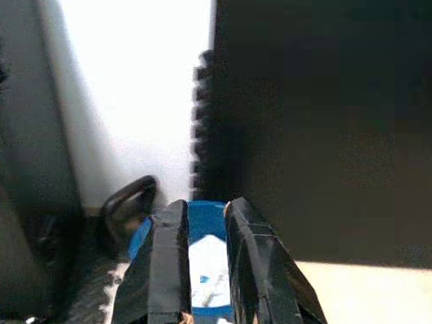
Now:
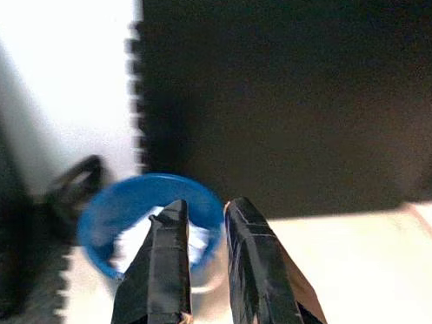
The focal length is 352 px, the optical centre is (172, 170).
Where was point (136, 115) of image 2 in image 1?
[195, 140]
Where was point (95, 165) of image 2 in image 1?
[149, 185]
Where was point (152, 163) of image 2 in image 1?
[205, 189]
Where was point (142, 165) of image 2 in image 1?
[194, 190]
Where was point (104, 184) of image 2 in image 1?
[157, 205]
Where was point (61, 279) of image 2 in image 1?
[104, 294]
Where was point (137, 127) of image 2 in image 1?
[194, 152]
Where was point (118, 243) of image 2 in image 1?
hidden
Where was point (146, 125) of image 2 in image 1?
[202, 151]
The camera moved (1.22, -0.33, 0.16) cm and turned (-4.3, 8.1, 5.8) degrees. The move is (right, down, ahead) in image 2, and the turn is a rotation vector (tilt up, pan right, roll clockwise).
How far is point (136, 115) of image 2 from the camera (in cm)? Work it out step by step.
Match in image 1: (195, 140)
Lens distortion: small
Without the rotation = (195, 140) rotated by (4.3, -8.1, -5.8) degrees = (141, 113)
Disparity in x = 141 − 136 = 5 px, too small to triangulate
Depth by eye ≈ 88.8 cm
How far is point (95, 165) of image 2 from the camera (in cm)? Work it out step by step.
Match in image 1: (149, 185)
Lens distortion: small
Without the rotation = (149, 185) rotated by (4.3, -8.1, -5.8) degrees = (99, 163)
Disparity in x = 99 − 95 = 4 px, too small to triangulate
Depth by eye ≈ 96.8 cm
